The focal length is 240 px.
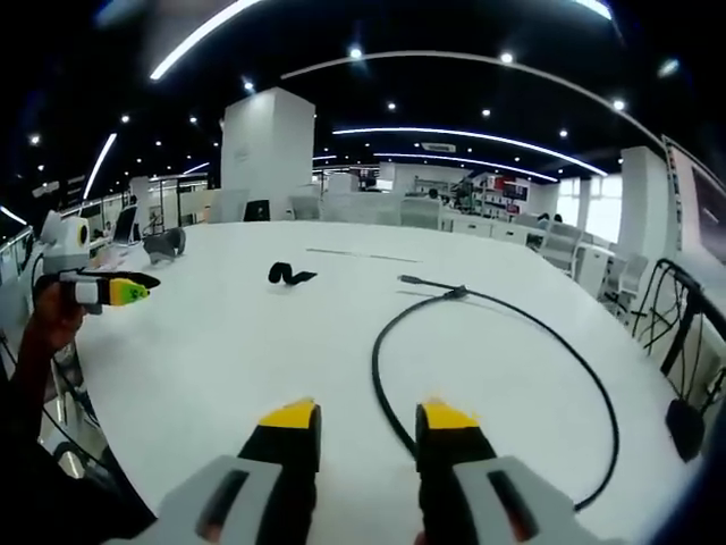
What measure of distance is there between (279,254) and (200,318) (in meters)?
0.338

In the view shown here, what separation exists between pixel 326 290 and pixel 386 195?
1.017 meters

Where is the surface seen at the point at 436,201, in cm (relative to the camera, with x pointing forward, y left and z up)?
(210.9, -67.1, 83.4)

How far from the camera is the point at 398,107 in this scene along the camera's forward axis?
3.579 m

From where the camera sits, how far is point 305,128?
297.0cm

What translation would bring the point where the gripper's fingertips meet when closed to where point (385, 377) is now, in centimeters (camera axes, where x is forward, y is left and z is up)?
(6.8, -0.5, -2.1)

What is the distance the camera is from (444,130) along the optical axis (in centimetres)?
418.4

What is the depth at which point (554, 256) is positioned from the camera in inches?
74.28

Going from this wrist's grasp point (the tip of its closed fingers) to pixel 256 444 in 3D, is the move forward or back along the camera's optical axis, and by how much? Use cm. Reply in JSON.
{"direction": "back", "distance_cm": 5.7}

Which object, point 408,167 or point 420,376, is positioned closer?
point 420,376

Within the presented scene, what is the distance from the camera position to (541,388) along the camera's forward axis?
16.4 centimetres

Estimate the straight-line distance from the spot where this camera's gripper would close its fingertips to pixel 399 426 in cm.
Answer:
4.2

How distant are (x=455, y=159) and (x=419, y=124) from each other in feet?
5.474

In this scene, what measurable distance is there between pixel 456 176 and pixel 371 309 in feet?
21.739

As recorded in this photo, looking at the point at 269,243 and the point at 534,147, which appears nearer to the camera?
the point at 269,243

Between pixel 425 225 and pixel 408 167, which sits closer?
pixel 425 225

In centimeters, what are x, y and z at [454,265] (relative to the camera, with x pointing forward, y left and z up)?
(53.5, -20.8, 5.5)

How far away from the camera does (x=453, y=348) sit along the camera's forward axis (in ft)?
0.773

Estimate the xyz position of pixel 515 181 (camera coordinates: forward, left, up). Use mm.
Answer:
(5285, -4230, 3045)

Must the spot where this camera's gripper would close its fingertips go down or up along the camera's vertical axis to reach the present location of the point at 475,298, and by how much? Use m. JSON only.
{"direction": "up", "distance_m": 0.040}

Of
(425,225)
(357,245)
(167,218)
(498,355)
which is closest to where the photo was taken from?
(498,355)

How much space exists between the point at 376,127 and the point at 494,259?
5.252 meters

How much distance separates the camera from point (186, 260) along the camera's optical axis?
1.785ft

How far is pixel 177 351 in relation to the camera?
196 millimetres

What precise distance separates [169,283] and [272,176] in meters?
2.841

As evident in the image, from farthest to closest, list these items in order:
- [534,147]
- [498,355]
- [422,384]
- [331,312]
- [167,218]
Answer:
[167,218], [534,147], [331,312], [498,355], [422,384]

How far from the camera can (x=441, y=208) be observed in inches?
83.74
